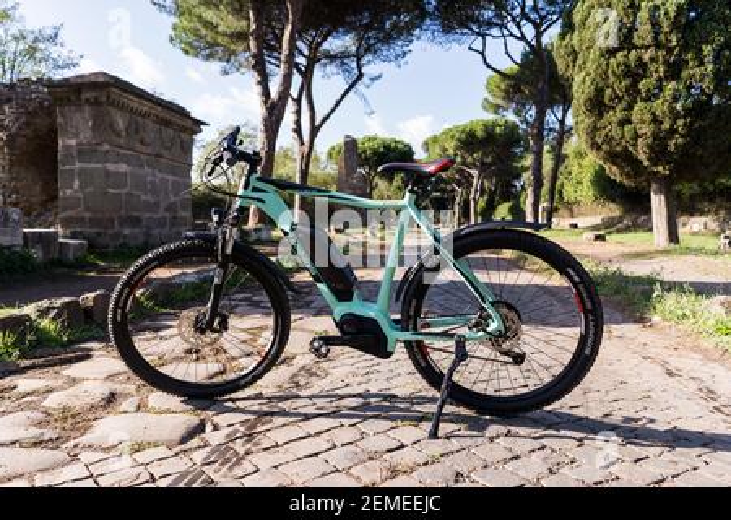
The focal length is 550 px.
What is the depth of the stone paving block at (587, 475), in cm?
188.5
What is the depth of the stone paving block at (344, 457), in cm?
199.6
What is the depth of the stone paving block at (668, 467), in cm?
193.0
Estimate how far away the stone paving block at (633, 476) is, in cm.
187.1
